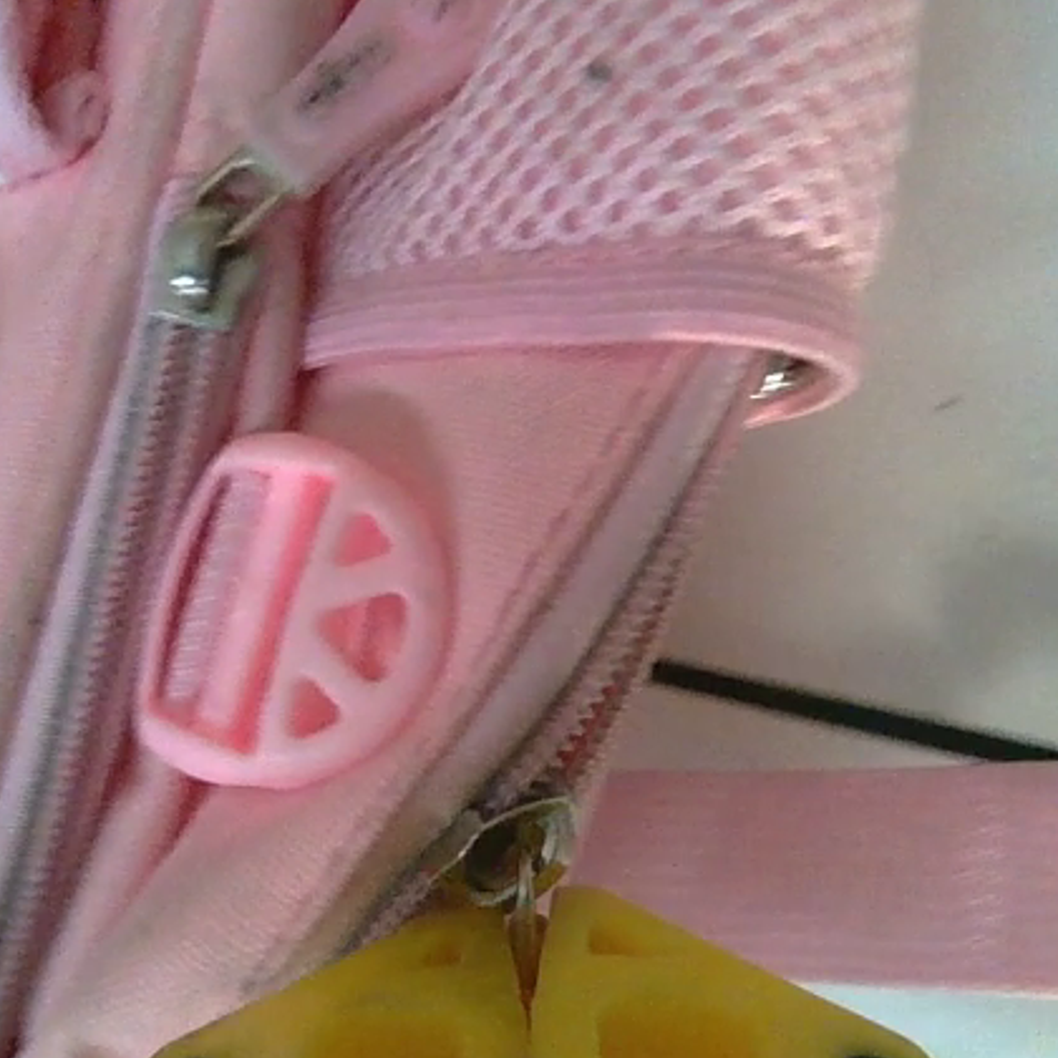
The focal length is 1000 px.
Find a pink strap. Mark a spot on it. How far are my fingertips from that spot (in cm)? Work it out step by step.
Where the fingertips would meet: at (522, 954), depth ≈ 9.3 cm
Pink strap: at (955, 880), depth ≈ 11.0 cm
Ahead = object depth - fingertip depth = 11.0 - 9.3 = 1.7 cm
Right of the fingertips ≈ 4.8 cm
Down from the fingertips ≈ -0.2 cm
Distance = √(ahead² + right² + down²) = √(1.7² + 4.8² + (-0.2)²) = 5.1 cm
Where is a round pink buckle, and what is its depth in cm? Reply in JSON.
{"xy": [285, 613], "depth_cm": 9.1}
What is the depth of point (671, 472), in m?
0.082
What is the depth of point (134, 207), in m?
0.107
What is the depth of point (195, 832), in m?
0.096
